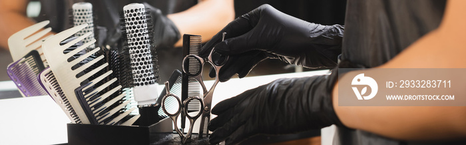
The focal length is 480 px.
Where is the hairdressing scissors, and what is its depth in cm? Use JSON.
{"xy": [198, 77], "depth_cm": 63.5}
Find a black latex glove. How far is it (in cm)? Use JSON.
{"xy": [274, 42], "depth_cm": 76.0}
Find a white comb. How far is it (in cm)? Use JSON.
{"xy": [75, 80], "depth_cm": 60.5}
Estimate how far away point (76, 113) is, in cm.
62.6
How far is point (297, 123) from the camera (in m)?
0.565
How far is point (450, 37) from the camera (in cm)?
46.2
